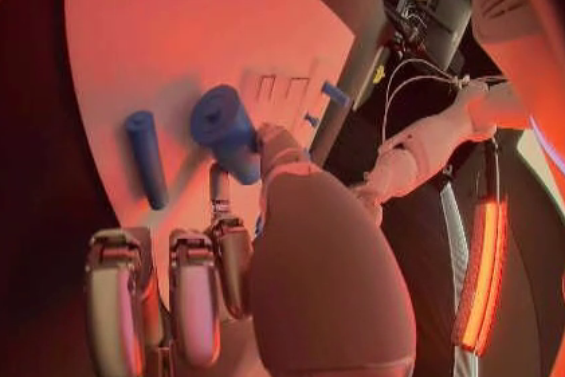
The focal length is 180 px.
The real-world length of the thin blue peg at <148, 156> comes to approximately 49 millimeters.
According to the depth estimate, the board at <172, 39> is 67 millimeters from the camera.
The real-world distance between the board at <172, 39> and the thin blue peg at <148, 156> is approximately 49 millimeters.
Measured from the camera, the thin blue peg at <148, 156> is 77 millimeters away.
